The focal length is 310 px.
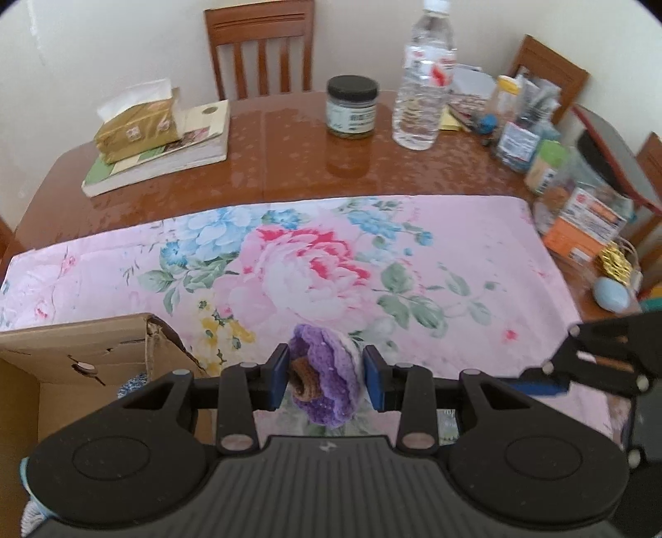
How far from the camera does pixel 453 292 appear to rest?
27.7 centimetres

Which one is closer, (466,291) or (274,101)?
(466,291)

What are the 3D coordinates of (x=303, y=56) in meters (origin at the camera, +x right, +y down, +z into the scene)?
(-0.084, -0.789, 0.887)

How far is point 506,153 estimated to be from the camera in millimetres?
378

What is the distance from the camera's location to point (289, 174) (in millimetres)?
364

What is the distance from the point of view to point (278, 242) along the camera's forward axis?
305 mm

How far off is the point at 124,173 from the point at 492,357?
1.627 feet

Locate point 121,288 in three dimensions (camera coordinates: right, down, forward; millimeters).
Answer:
(-215, 10, 273)

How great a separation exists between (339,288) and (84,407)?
0.896ft

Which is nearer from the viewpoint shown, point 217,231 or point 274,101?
point 217,231

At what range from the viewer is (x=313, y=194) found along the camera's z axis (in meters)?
0.34

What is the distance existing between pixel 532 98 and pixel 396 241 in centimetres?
29.1

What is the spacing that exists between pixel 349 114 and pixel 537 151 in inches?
10.96

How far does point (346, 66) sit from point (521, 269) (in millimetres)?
1080

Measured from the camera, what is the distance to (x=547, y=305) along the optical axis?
0.27 meters

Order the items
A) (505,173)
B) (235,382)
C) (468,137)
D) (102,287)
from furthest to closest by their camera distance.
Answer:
(468,137), (505,173), (102,287), (235,382)

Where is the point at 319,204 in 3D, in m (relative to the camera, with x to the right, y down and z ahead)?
(-0.008, -0.082, 0.333)

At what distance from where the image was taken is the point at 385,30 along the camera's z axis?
34.27 inches

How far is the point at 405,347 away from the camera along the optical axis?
0.25 meters

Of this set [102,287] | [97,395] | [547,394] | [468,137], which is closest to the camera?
[547,394]

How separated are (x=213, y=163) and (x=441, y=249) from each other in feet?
1.02

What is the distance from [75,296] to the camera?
0.866 feet
